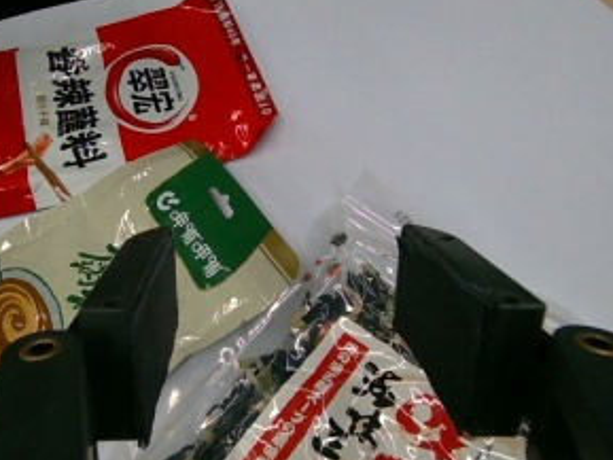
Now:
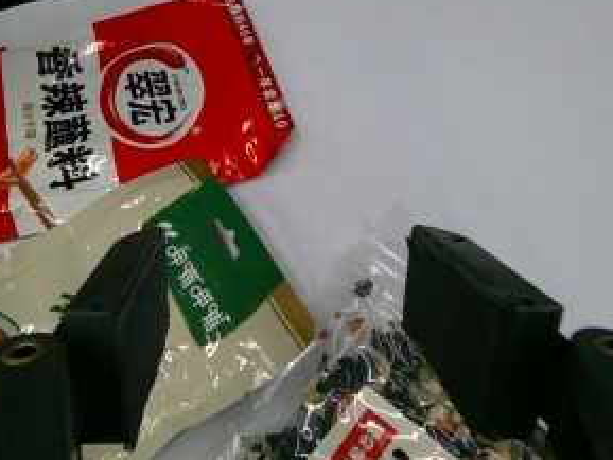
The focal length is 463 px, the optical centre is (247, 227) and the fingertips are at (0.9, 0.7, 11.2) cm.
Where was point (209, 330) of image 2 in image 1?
[208, 277]
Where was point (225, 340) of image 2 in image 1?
[223, 284]
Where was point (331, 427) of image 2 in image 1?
[315, 347]
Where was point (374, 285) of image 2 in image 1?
[348, 236]
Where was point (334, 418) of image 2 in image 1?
[316, 341]
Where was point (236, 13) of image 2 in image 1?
[225, 19]
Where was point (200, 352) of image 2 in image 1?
[201, 295]
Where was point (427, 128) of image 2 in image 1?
[392, 112]
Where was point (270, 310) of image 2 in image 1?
[261, 254]
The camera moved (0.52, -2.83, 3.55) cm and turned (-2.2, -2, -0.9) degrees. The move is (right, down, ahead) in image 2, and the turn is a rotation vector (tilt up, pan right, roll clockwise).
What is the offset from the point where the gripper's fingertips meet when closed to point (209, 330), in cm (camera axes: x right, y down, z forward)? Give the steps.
Match in image 1: (208, 277)
Lens distortion: small
Corrected for the turn = (208, 277) rotated by (2.2, 2, 0.9) degrees = (224, 258)
Parallax in y = 258 − 330 = -72 px
Pixels from centre = 258 − 227 = 31 px
Depth = (focal length × move down − pixels from centre × move ahead) ÷ parallax = (463 × (-2.83) − 31 × 3.55) ÷ (-72) = (-1310.29 − 110.05) ÷ (-72) = -1420.34 ÷ (-72) = 19.7 cm
Right of the camera = (x − centre x) × depth ÷ focal length = (209 − 247) × 19.7 ÷ 463 = -1.6 cm
Down from the camera = (y − centre y) × depth ÷ focal length = (330 − 227) × 19.7 ÷ 463 = 4.4 cm
From the fingertips = (right, down, depth) − fingertips = (-1.6, 4.4, 19.7) − (0.9, 0.7, 11.2) = (-2.5, 3.7, 8.5) cm
Would closing now pinch that exact spot? no
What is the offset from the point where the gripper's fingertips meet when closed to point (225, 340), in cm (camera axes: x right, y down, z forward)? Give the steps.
Match in image 1: (223, 284)
Lens distortion: small
Corrected for the turn = (223, 284) rotated by (2.2, 2, 0.9) degrees = (238, 266)
Parallax in y = 266 − 340 = -74 px
Pixels from centre = 266 − 227 = 39 px
Depth = (focal length × move down − pixels from centre × move ahead) ÷ parallax = (463 × (-2.83) − 39 × 3.55) ÷ (-74) = (-1310.29 − 138.45) ÷ (-74) = -1448.74 ÷ (-74) = 19.6 cm
Right of the camera = (x − centre x) × depth ÷ focal length = (225 − 247) × 19.6 ÷ 463 = -0.9 cm
Down from the camera = (y − centre y) × depth ÷ focal length = (340 − 227) × 19.6 ÷ 463 = 4.8 cm
From the fingertips = (right, down, depth) − fingertips = (-0.9, 4.8, 19.6) − (0.9, 0.7, 11.2) = (-1.8, 4.1, 8.4) cm
Would closing now pinch that exact spot? no
